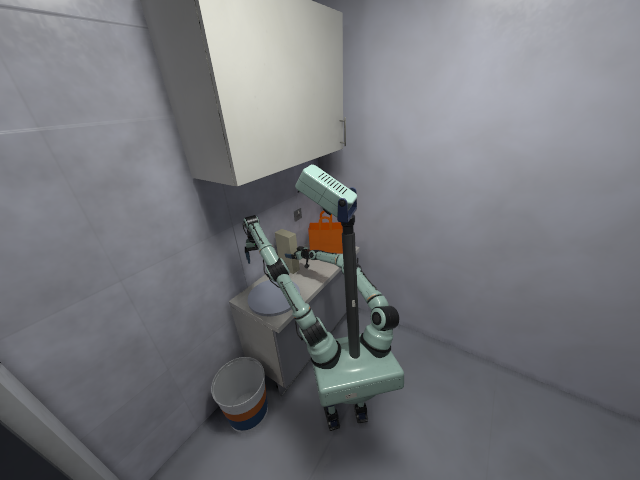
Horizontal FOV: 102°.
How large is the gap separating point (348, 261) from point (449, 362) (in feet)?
5.17

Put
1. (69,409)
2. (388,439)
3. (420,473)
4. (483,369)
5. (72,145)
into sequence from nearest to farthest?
(72,145), (69,409), (420,473), (388,439), (483,369)

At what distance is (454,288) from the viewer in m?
1.89

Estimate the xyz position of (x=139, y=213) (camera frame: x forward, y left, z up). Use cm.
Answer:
(110.0, 76.8, 11.3)

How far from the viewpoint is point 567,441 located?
1520 millimetres

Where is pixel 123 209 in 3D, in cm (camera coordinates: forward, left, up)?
(104.8, 79.7, 12.4)

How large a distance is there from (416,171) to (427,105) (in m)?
0.38

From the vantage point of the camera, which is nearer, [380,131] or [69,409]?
[69,409]

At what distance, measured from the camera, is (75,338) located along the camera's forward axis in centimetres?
101.7

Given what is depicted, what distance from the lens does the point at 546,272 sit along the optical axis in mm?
1521

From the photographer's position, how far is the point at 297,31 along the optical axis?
3.786 ft

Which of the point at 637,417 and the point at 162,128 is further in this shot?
the point at 637,417

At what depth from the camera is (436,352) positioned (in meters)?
2.08

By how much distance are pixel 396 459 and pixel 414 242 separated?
1340 mm

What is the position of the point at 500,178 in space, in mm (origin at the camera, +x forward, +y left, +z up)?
(1449, -1012, 345)

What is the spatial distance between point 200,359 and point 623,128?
241.1 centimetres

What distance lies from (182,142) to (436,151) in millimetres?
1393

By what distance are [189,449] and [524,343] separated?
2.28m

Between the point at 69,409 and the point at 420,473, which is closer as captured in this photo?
the point at 69,409

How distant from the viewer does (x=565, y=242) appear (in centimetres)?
140.9

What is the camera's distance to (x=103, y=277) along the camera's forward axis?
3.432 ft

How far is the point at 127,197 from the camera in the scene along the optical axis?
1.05 m

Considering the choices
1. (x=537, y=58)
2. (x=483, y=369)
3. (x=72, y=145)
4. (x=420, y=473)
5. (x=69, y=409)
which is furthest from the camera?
(x=483, y=369)
